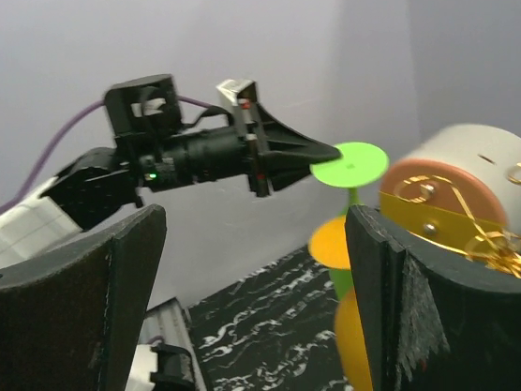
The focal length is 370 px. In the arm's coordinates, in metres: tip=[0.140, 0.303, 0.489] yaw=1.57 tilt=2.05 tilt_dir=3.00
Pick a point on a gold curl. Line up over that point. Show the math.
Gold curl: at (504, 259)
Spot straight below the gripper: below the picture
Error right in the picture ≈ 0.158 m
Error up in the picture ≈ 0.100 m
Picture right, in the arm's axes = (cos(yaw), sin(yaw)) = (cos(1.57), sin(1.57)) = (0.001, 1.000)
Picture up, in the arm's axes = (-sin(yaw), cos(yaw)) = (-1.000, 0.001)
Move = error right × picture right + error up × picture up = 0.158 × (0.001, 1.000) + 0.100 × (-1.000, 0.001) = (-0.100, 0.158) m
Target = tip + move = (0.140, 0.303) + (-0.100, 0.158) = (0.040, 0.461) m
Length of the move = √((-0.100)² + 0.158²) = 0.187 m
Lined up before the move (within 0.02 m)? 0.187 ≥ 0.02, so no
